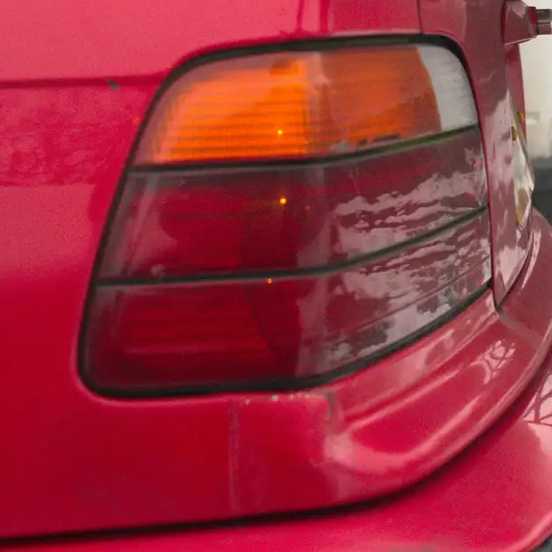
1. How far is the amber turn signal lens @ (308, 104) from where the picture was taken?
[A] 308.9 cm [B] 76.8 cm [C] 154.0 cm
B
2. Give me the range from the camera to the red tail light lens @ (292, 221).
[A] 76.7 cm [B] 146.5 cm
A
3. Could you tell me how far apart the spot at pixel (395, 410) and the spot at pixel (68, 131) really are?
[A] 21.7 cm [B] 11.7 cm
A
